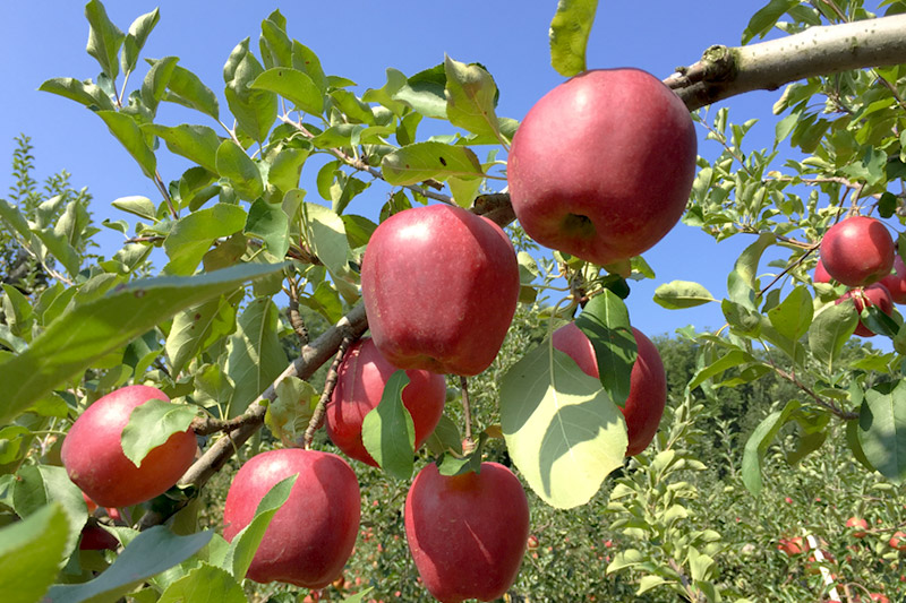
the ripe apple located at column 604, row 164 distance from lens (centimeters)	33.6
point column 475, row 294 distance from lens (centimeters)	37.3
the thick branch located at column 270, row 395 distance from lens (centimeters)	47.2
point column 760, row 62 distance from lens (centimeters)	37.1
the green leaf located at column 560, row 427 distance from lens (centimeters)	36.5
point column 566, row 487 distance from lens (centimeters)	34.6
